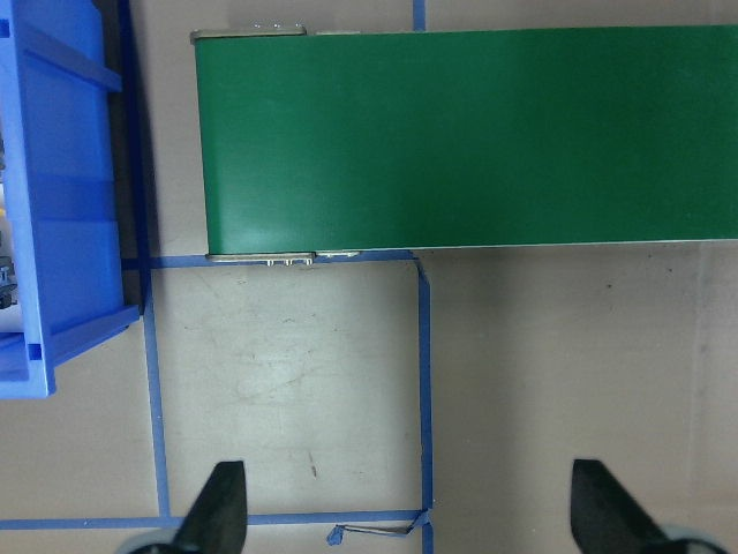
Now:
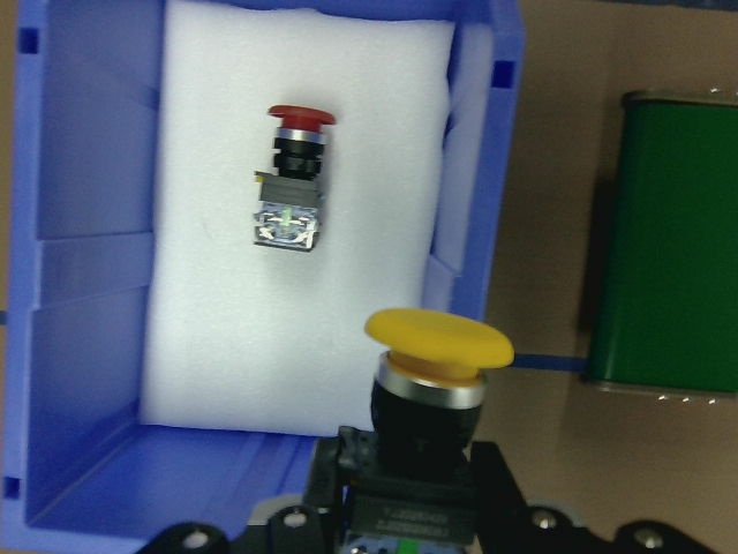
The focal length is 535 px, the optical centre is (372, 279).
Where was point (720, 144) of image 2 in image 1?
[263, 64]
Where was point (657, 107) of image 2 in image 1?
[210, 41]
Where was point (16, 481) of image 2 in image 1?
out of view
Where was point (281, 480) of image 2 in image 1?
out of view
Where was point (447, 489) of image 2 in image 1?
moved
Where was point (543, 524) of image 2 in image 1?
on the gripper
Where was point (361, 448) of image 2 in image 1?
moved
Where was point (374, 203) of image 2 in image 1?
hidden
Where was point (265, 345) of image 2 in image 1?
out of view
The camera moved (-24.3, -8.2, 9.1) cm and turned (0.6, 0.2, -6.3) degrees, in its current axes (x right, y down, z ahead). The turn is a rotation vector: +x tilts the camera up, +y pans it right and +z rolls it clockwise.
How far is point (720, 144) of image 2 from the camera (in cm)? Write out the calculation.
Match in image 1: (263, 64)
Lens distortion: small
With the camera's turn undone = (263, 64) rotated by (-0.6, -0.2, 6.3) degrees = (285, 60)
Parallax in x = 285 - 720 = -435 px
Pixels from centre = 285 - 372 = -87 px
Depth = (focal length * move right - pixels from centre * move ahead) / parallax = (535 * (-24.3) - (-87) * 9.1) / (-435) = (-13000.5 - (-791.7)) / (-435) = -12208.8 / (-435) = 28.1 cm
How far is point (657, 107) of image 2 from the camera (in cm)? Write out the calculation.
Match in image 1: (210, 41)
Lens distortion: small
With the camera's turn undone = (210, 41) rotated by (-0.6, -0.2, 6.3) degrees = (235, 31)
Parallax in x = 235 - 657 = -422 px
Pixels from centre = 235 - 372 = -137 px
Depth = (focal length * move right - pixels from centre * move ahead) / parallax = (535 * (-24.3) - (-137) * 9.1) / (-422) = (-13000.5 - (-1246.7)) / (-422) = -11753.8 / (-422) = 27.9 cm
